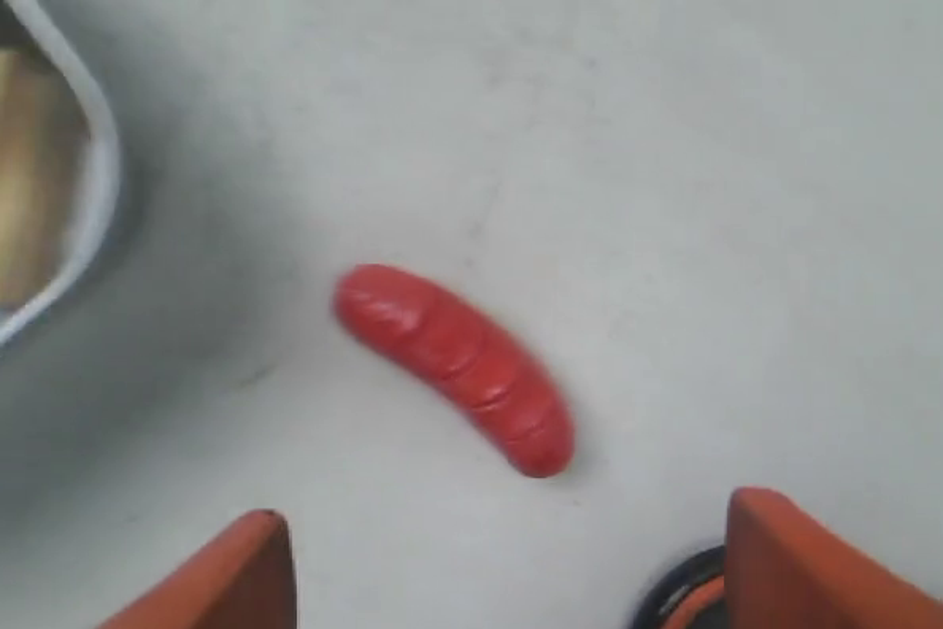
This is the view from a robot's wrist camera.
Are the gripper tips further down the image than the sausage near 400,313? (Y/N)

Y

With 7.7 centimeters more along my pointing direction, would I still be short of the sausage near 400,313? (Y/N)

Y

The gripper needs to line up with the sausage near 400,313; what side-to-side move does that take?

left 0.032 meters

